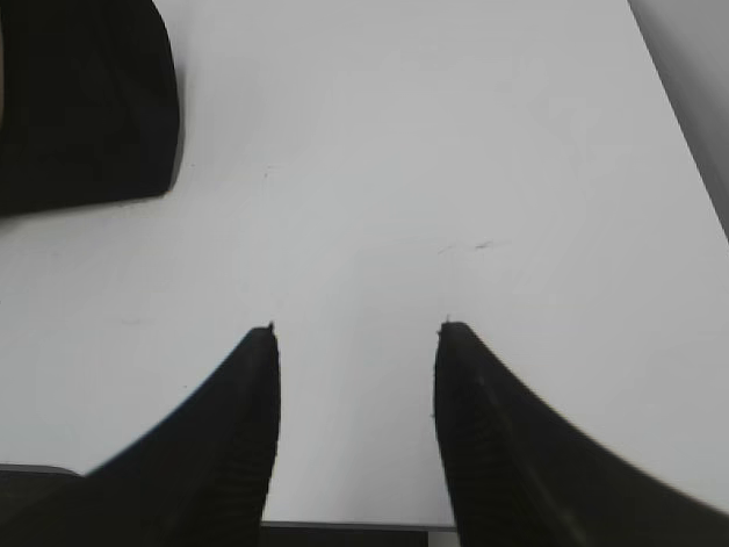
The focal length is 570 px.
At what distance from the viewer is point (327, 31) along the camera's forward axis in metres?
0.50

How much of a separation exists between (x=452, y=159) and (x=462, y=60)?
0.11 m

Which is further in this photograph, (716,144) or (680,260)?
(716,144)

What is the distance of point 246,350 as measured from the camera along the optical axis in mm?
105

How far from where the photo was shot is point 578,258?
0.38 meters

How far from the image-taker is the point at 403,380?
1.110ft

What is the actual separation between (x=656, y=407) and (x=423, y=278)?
0.15 m

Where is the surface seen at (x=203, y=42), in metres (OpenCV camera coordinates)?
(-0.140, -0.201, 0.491)

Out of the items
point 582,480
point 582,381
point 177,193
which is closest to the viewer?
point 582,480

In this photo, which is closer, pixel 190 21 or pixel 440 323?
pixel 440 323

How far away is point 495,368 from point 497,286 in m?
0.28

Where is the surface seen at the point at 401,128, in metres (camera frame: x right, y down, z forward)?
(0.029, -0.114, 0.443)

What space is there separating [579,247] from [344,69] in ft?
0.80

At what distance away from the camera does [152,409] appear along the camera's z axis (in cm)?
32.9

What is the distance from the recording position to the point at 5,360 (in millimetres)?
343

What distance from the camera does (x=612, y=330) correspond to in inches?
14.05

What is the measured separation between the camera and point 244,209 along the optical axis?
40.0 cm
